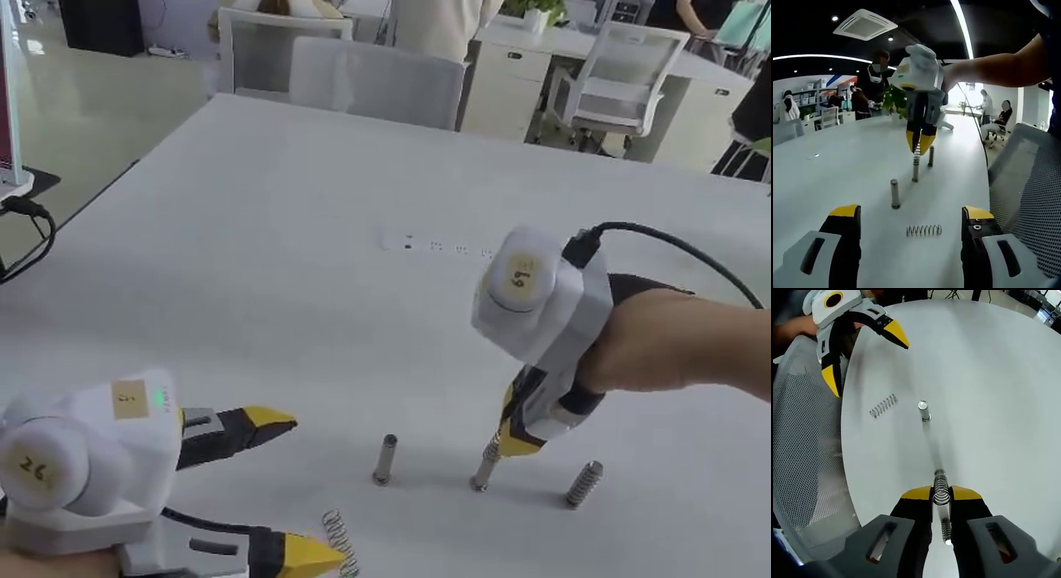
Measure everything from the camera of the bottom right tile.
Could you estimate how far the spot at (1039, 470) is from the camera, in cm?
The depth is 15.8 cm.
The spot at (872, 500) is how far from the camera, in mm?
Around 195 mm.
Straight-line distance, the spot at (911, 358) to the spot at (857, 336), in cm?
I'd say 22.9 cm.
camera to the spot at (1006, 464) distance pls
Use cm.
17.4 cm or so.
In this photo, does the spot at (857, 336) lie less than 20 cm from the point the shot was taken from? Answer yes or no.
No
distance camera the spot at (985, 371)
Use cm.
It's roughly 20.3 cm from the lens.
